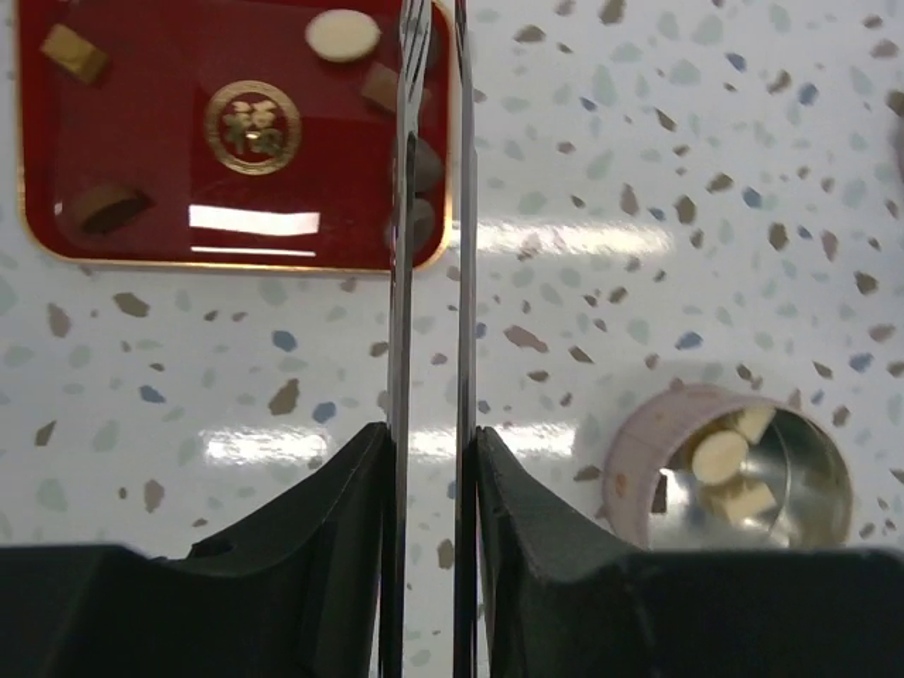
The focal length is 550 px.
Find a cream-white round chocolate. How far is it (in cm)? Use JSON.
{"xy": [341, 36], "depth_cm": 31.8}
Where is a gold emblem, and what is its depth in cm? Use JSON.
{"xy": [252, 123], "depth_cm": 32.8}
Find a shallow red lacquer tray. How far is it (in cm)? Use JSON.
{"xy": [130, 127], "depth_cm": 32.1}
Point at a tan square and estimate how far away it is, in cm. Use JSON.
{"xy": [64, 45], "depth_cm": 29.9}
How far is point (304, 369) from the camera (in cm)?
34.5
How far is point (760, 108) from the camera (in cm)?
37.1
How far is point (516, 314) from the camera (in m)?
0.36
